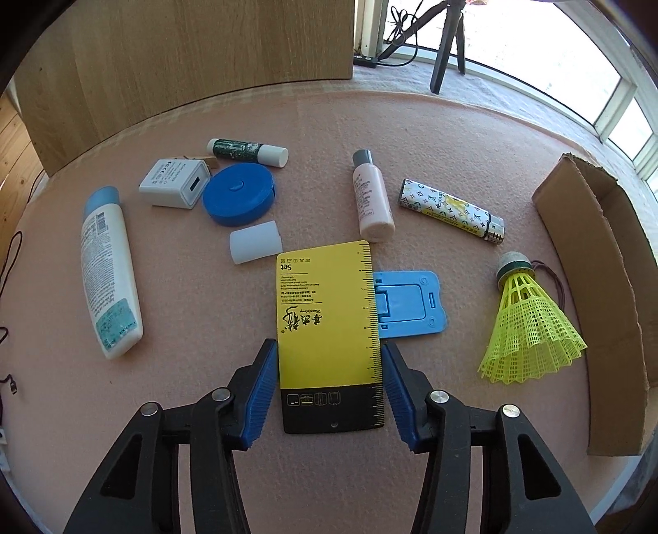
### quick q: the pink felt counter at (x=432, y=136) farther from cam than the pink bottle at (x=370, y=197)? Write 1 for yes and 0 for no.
1

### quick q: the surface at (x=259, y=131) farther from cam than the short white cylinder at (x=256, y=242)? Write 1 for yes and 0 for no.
1

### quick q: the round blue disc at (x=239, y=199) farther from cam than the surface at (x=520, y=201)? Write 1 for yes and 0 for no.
0

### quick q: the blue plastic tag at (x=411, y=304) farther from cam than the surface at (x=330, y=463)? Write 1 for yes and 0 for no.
1

